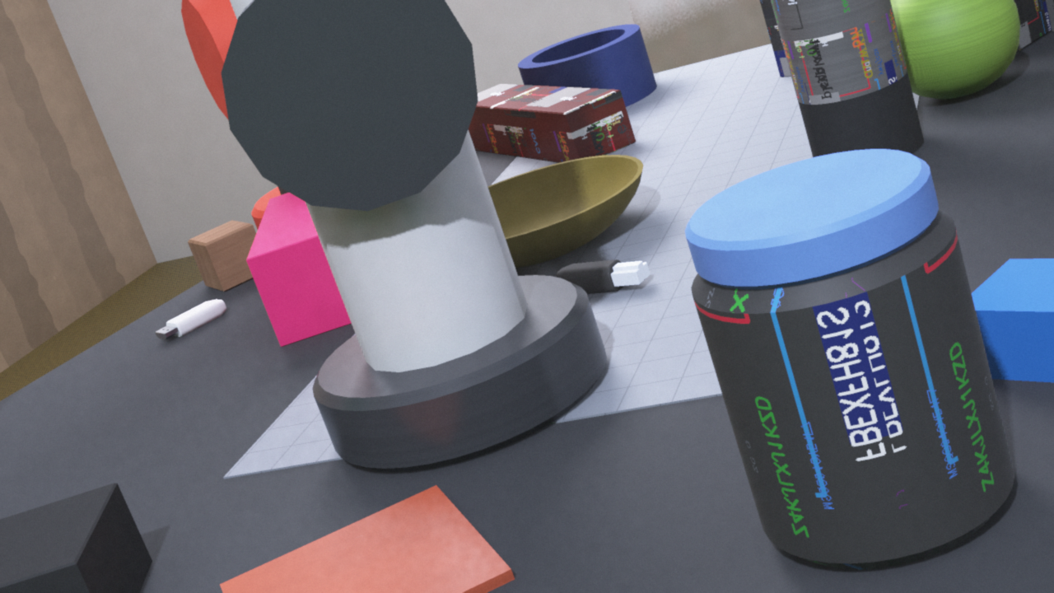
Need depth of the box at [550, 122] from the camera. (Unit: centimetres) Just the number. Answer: 101.6
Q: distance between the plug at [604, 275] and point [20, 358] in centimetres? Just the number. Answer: 391.5
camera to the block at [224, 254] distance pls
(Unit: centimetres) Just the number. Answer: 99.1
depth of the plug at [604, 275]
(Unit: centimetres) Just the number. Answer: 73.9
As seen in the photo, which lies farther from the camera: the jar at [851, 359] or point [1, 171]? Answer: point [1, 171]
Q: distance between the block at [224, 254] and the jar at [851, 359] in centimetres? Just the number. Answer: 64.9
